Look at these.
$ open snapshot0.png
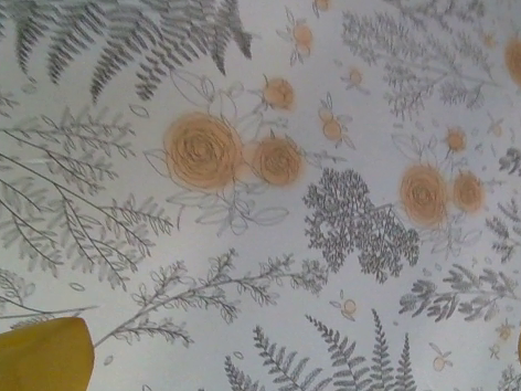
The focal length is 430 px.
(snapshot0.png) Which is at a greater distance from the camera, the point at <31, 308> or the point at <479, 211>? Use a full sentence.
Given the point at <31, 308> and the point at <479, 211>, the farther one from the lens is the point at <479, 211>.

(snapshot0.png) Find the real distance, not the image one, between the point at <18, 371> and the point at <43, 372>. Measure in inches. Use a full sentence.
Taking depth into account, the point at <18, 371> and the point at <43, 372> are 0.3 in apart.

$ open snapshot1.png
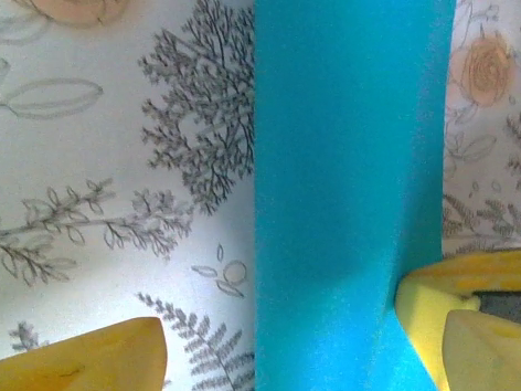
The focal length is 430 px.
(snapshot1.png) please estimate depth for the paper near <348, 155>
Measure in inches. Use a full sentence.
Along the camera's viewing axis, the paper near <348, 155> is 5.0 in out.

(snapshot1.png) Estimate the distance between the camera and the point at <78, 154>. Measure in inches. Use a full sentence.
The point at <78, 154> sits 4.3 in from the camera.

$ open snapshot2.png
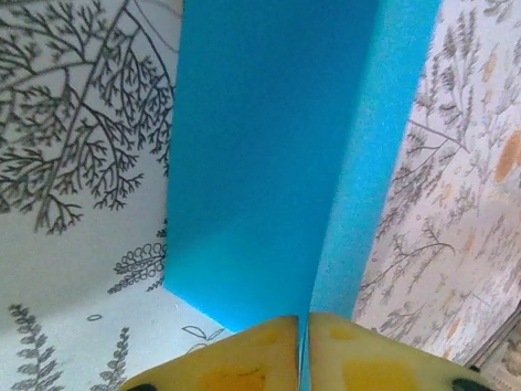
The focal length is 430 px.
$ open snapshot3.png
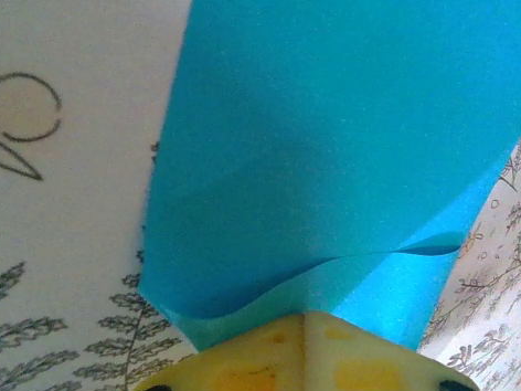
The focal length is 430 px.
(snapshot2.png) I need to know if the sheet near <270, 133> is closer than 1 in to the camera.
No.

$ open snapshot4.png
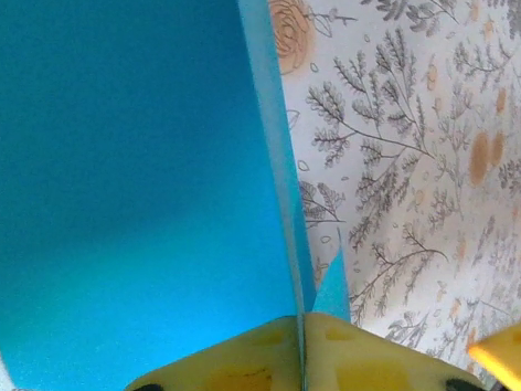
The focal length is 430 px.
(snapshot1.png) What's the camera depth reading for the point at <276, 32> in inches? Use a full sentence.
Relative to the camera, the point at <276, 32> sits at a depth of 4.5 in.

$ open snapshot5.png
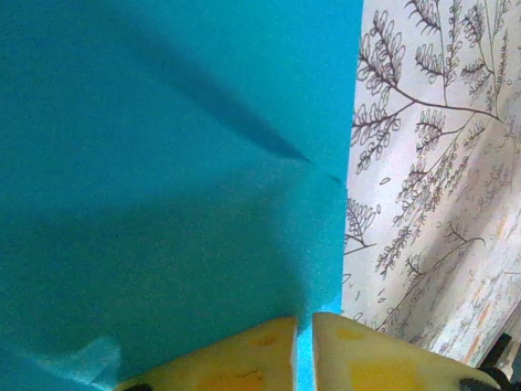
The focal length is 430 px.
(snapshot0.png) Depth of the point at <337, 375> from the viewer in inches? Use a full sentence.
The depth of the point at <337, 375> is 9.0 in.

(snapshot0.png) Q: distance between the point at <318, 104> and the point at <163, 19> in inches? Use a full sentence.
The distance from the point at <318, 104> to the point at <163, 19> is 3.8 in.

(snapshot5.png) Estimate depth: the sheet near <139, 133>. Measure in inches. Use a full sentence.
The distance between the lens and the sheet near <139, 133> is 2.1 in.

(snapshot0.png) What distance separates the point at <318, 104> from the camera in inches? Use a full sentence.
The point at <318, 104> is at a depth of 10.0 in.

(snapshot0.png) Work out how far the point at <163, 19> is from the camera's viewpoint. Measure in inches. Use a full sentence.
The distance between the camera and the point at <163, 19> comes out to 8.8 in.

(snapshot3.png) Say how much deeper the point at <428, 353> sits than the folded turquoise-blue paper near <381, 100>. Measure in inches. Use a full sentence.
How much farther the point at <428, 353> is than the folded turquoise-blue paper near <381, 100> from the camera: 3.1 in.

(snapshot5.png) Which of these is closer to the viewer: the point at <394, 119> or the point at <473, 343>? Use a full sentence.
Of the point at <473, 343> and the point at <394, 119>, the one nearer the lens is the point at <394, 119>.

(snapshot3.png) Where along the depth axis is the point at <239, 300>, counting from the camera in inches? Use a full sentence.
The range from the camera to the point at <239, 300> is 3.1 in.

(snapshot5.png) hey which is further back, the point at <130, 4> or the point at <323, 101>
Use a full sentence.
Out of the point at <130, 4> and the point at <323, 101>, the one further from the camera is the point at <323, 101>.

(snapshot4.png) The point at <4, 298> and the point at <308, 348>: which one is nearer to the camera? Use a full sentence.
Between the point at <308, 348> and the point at <4, 298>, the nearer to the camera turns out to be the point at <308, 348>.

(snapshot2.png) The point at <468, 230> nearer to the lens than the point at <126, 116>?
No.

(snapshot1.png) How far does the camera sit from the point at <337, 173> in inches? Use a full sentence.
Looking through the camera, the point at <337, 173> is about 5.0 in away.

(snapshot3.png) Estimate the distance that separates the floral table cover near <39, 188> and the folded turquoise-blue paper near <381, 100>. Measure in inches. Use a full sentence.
Going straight from the floral table cover near <39, 188> to the folded turquoise-blue paper near <381, 100> covers 2.2 in.

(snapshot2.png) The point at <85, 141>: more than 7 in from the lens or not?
No.

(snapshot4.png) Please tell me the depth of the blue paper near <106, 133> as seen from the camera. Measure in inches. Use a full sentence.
The distance between the camera and the blue paper near <106, 133> comes out to 3.8 in.

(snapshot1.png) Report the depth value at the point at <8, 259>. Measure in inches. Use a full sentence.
The z-distance from the camera to the point at <8, 259> is 4.2 in.

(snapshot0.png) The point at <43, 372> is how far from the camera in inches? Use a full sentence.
The distance between the lens and the point at <43, 372> is 3.3 in.

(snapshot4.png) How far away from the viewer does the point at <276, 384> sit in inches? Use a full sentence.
Relative to the camera, the point at <276, 384> sits at a depth of 2.6 in.

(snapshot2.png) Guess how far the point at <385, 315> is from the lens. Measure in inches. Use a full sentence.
Along the camera's viewing axis, the point at <385, 315> is 9.2 in out.

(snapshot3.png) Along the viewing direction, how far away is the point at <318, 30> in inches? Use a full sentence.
The z-distance from the camera to the point at <318, 30> is 2.4 in.

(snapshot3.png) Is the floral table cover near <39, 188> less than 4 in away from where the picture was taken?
Yes.

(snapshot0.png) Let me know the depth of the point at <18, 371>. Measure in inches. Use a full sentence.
The camera is separated from the point at <18, 371> by 3.0 in.

